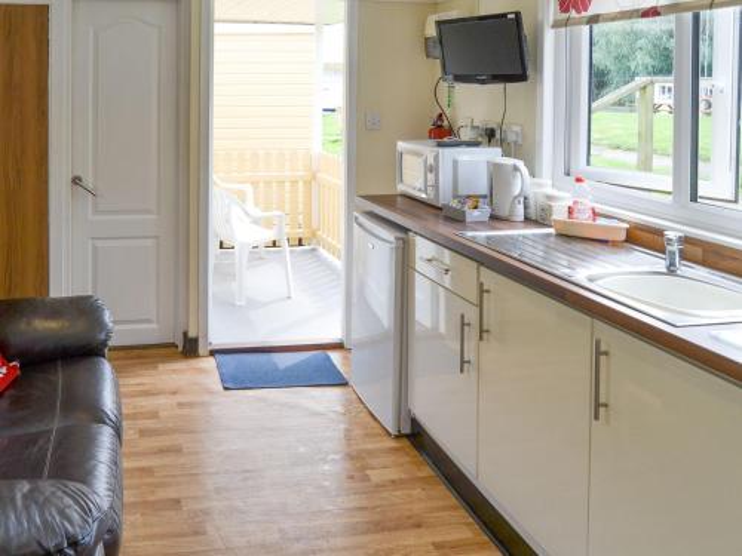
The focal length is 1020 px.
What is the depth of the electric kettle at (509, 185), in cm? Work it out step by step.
Edge pixels: (509, 157), (509, 220)
Physical size ≈ 23.8 cm
Apparent size = 220 − 157 = 63 px
Depth = focal length × physical size ÷ apparent size = 1020 × 23.8 ÷ 63 = 385.3 cm
